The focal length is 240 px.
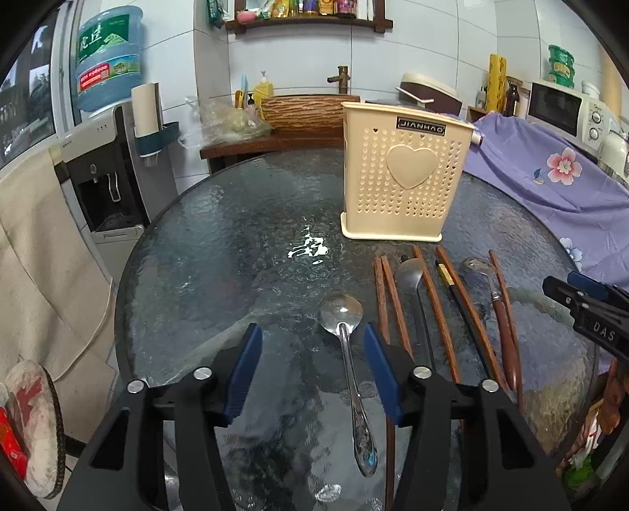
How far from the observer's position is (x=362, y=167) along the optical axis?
231mm

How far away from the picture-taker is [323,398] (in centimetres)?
15.3

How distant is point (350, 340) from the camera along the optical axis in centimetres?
18.9

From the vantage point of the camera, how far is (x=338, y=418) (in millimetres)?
141

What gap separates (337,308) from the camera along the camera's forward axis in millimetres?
207

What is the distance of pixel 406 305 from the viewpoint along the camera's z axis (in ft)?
0.697

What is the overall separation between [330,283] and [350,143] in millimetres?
142

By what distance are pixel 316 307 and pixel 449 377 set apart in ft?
0.434

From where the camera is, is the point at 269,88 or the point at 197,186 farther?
the point at 269,88

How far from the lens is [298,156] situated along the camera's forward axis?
0.563m

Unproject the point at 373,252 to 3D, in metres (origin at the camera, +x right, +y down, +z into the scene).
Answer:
(0.068, -0.014, 0.273)

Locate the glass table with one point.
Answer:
(236, 252)

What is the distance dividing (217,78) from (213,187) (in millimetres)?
749

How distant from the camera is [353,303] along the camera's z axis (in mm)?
208

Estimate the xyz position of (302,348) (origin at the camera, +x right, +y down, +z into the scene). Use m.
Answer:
(-0.009, 0.067, 0.184)

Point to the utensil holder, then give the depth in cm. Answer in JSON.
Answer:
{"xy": [405, 177], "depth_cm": 23.3}

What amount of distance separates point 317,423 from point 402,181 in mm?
239

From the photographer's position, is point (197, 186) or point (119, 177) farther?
point (119, 177)

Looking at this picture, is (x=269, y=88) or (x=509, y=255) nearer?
(x=509, y=255)
